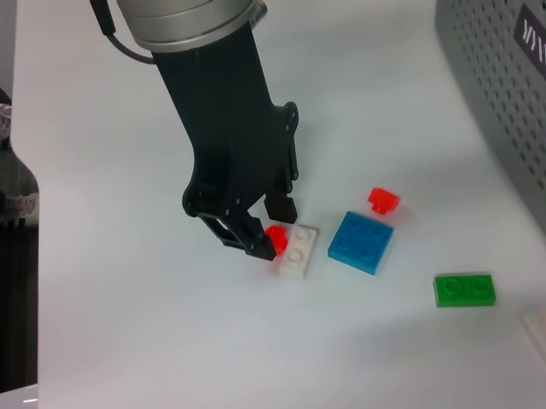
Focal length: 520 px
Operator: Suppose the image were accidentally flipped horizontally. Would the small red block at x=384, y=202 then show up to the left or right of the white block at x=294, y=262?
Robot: left
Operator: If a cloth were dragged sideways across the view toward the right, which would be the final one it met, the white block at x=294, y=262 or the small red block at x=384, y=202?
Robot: the small red block
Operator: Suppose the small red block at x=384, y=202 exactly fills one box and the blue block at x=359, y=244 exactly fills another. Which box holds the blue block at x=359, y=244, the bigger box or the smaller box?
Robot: the bigger box
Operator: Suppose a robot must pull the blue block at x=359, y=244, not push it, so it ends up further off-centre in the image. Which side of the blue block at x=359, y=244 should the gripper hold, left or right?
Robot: right
